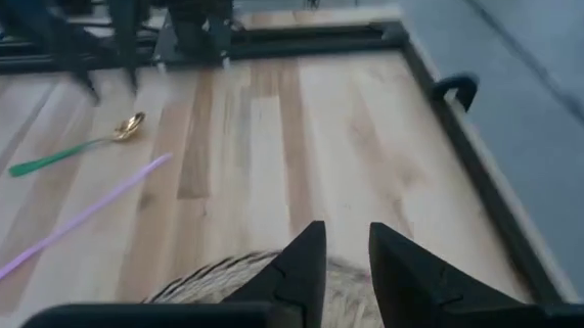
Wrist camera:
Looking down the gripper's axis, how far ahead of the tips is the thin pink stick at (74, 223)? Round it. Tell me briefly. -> Looks like 0.24 m.
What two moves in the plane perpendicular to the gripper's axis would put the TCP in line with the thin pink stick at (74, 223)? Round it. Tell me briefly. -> The gripper should go 0.29 m left and 0.12 m down.
